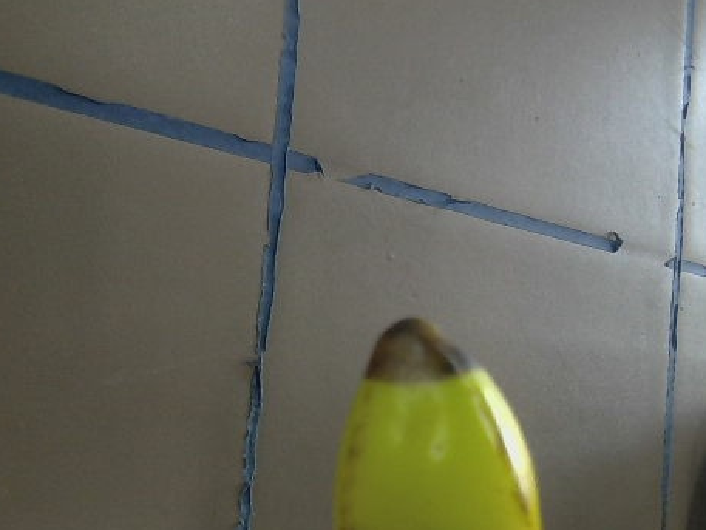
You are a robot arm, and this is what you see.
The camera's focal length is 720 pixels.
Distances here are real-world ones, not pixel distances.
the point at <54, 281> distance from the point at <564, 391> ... 35.4 cm
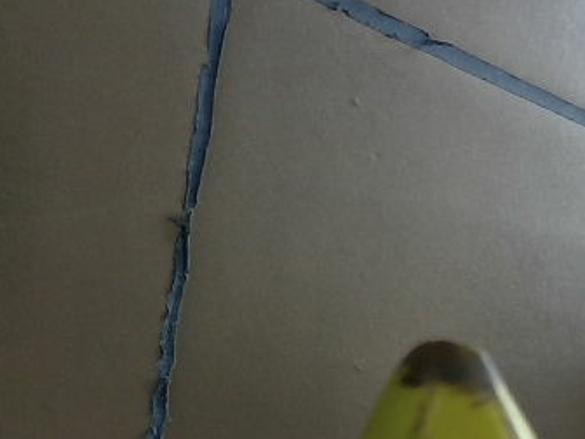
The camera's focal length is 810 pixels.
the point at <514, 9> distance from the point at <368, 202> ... 15.9 cm
